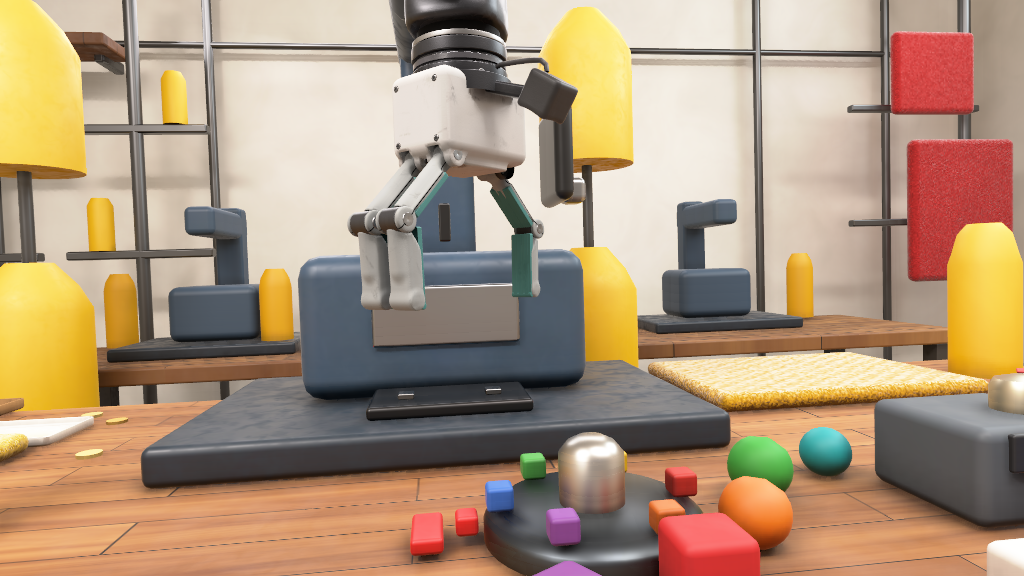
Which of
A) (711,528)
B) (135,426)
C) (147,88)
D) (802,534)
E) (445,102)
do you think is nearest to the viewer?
(445,102)

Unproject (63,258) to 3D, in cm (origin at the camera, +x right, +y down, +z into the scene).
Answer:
(-202.1, -13.3, 275.2)

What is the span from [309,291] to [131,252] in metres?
1.98

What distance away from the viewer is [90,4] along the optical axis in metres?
2.73

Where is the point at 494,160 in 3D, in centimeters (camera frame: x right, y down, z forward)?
(-1.2, -8.4, 40.5)

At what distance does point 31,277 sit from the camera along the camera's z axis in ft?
4.87

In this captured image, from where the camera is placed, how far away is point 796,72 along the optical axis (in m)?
3.17

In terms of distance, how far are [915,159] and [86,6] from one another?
3.71 m

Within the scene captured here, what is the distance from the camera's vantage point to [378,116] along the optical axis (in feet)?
9.54

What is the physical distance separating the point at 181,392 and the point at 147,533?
2.55 metres

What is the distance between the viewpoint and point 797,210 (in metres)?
3.19

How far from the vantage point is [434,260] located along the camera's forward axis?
3.017 feet

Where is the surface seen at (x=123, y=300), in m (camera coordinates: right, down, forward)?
(-1.364, 0.044, 2.145)

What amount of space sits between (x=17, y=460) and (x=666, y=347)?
158.3 centimetres

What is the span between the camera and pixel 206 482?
0.71 metres

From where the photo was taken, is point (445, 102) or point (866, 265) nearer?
point (445, 102)

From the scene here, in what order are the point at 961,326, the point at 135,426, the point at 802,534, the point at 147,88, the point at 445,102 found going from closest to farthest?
the point at 445,102
the point at 802,534
the point at 135,426
the point at 961,326
the point at 147,88

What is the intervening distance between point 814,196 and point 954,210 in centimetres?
65.3

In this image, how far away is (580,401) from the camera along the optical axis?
0.87m

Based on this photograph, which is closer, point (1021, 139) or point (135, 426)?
point (135, 426)

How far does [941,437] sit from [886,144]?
122.35 inches

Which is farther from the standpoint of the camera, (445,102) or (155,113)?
(155,113)

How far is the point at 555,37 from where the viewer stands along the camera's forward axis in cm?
162.9
